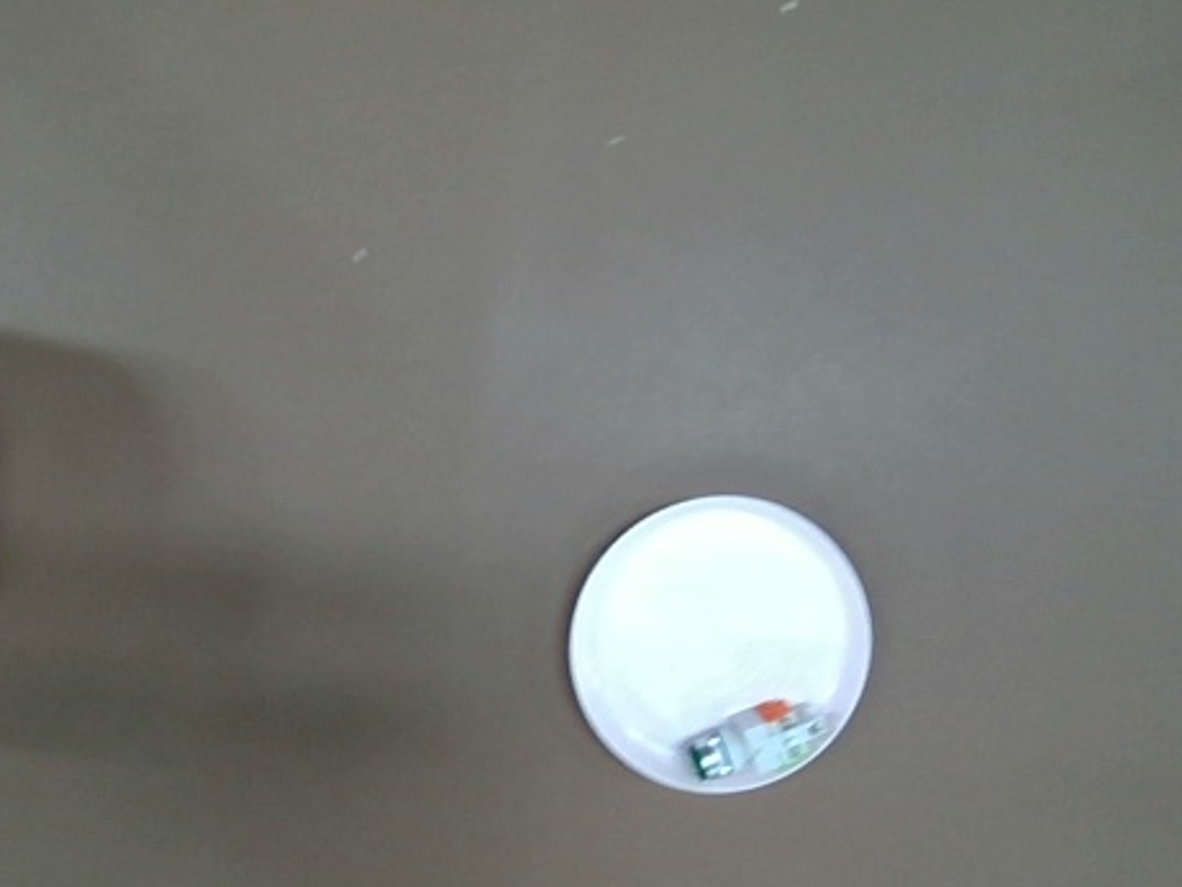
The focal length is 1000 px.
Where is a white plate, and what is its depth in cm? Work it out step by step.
Pixel: (726, 606)
Edges: (570, 646), (870, 646)
Span in pixels = 870 − 570 = 300 px
True span ≈ 18.7 cm
Distance = focal length × true span / span in pixels = 1000 × 18.7 / 300 = 62.3 cm
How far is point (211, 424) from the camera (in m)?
0.609
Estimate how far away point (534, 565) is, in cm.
62.2
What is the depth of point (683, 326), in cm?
60.6
